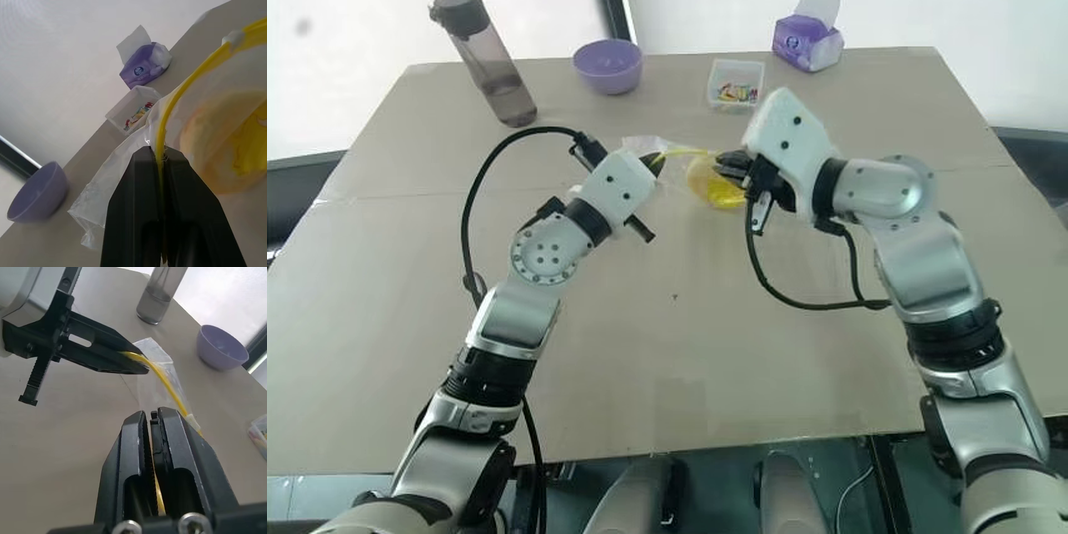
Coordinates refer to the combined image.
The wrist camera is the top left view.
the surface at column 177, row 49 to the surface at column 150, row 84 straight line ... 16.0cm.
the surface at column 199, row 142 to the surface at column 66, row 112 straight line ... 73.7cm.
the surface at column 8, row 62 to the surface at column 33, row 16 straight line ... 16.7cm.
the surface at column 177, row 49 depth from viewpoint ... 65.2cm.
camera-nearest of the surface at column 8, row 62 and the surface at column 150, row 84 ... The surface at column 150, row 84.
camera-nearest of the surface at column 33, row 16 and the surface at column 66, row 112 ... The surface at column 33, row 16.
